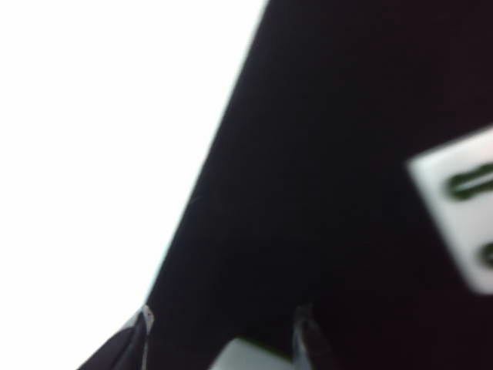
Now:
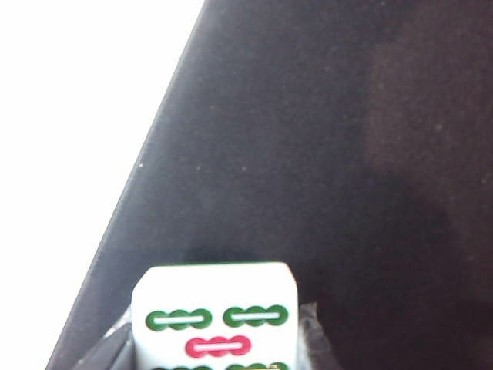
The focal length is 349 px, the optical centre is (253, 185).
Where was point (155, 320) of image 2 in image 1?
moved
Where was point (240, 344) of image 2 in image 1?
out of view
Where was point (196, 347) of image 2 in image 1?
out of view
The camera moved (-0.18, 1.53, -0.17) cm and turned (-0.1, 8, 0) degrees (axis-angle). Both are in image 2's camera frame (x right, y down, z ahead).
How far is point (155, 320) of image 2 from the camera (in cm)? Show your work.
Same point in image 1: it moved, so can't triangulate
Depth ≈ 9.0 cm
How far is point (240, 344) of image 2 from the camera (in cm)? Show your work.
Same point in image 1: out of view, so can't triangulate
Depth ≈ 9.1 cm
